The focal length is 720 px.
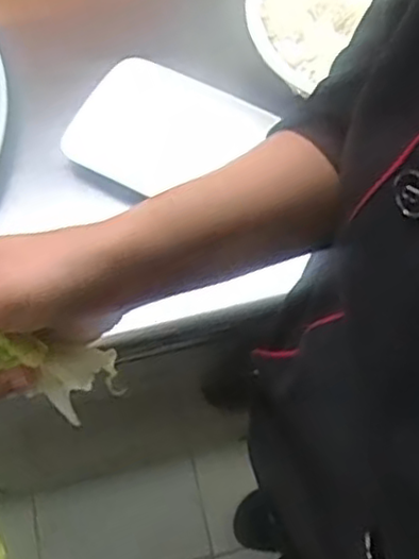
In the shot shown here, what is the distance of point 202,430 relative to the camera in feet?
3.652

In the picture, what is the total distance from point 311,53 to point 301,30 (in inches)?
1.00

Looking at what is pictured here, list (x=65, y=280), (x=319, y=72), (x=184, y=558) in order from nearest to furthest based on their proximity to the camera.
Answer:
(x=65, y=280), (x=319, y=72), (x=184, y=558)

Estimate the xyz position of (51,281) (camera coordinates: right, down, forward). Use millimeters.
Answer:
(-69, 0, 318)

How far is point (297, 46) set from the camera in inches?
25.31

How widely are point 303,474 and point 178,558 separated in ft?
3.303

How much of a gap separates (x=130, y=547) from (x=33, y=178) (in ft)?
2.611

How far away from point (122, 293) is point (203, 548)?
1019 millimetres

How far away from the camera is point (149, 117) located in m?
0.683

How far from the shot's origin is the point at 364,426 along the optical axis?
0.908ft

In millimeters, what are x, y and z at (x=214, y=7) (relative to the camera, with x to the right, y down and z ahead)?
(5, -296, 763)

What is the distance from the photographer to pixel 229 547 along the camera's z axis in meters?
1.255

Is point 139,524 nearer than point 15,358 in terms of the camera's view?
No

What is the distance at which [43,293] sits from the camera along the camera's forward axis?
0.315 m

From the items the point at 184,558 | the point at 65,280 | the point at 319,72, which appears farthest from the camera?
the point at 184,558

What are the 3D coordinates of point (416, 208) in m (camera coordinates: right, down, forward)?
(0.072, -0.025, 0.246)

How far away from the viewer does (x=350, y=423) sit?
0.944ft

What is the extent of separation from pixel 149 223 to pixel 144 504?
104.3cm

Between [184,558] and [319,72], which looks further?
[184,558]

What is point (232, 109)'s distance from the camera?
0.685 metres

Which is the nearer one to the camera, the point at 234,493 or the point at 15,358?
the point at 15,358

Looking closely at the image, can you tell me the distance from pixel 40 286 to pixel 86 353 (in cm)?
5.4

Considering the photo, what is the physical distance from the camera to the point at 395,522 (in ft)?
0.844
